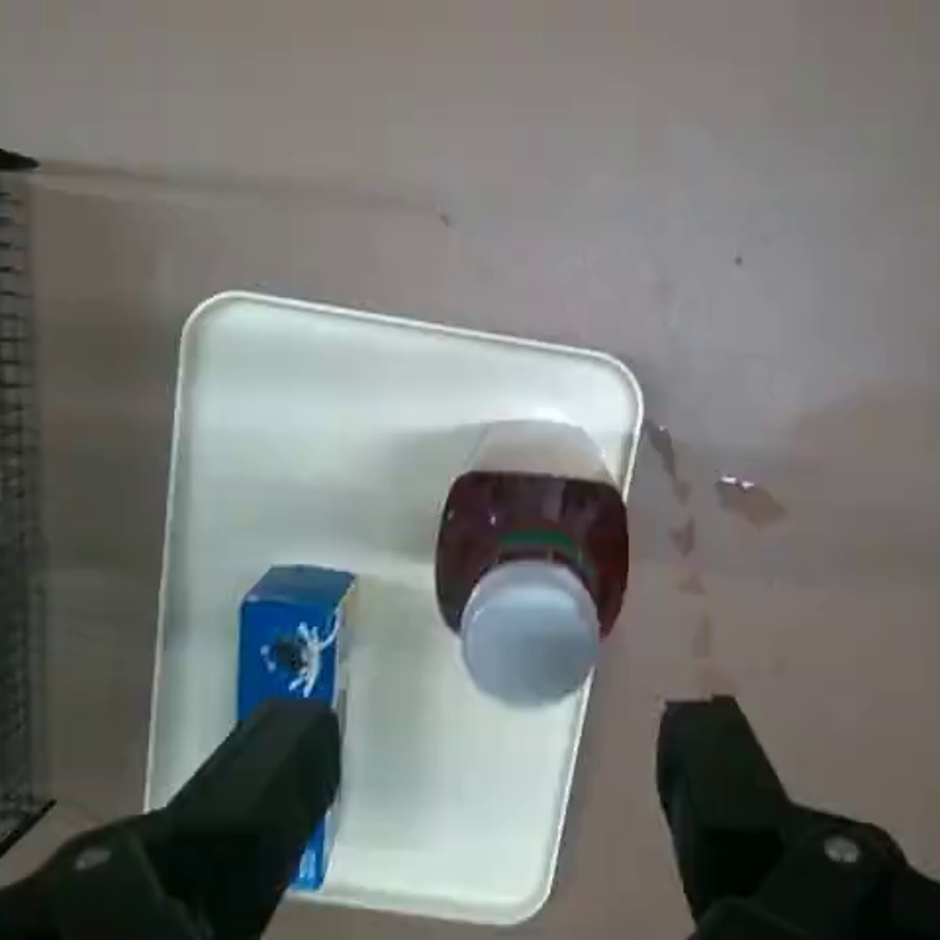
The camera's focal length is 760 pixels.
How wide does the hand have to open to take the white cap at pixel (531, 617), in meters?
0.039
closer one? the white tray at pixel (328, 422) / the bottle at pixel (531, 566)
bottle
